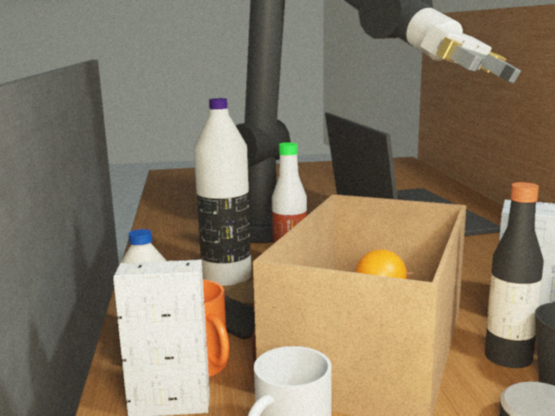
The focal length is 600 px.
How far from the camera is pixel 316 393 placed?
0.578 meters

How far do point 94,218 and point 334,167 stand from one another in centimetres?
64.6

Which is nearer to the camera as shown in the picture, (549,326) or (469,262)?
(549,326)

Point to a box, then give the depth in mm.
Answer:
(163, 337), 656 mm

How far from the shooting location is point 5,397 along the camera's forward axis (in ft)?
2.710

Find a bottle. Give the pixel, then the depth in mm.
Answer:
(515,284), 731 mm

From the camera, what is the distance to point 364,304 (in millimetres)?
633

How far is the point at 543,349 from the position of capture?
0.696 metres

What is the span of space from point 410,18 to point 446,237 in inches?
13.60

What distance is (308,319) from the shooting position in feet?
2.178

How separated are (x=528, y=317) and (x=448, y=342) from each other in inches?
4.15

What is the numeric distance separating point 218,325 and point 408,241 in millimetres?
338

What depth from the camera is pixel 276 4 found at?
1104 mm

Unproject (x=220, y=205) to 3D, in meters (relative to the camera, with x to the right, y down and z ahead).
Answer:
(-0.094, -0.005, 0.991)

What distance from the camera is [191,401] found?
68.1cm

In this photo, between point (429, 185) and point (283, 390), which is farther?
point (429, 185)

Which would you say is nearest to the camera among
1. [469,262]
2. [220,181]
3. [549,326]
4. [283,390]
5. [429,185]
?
[283,390]

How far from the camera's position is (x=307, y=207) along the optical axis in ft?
4.840

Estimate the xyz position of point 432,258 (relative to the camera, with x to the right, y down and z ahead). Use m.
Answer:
(0.231, 0.076, 0.899)
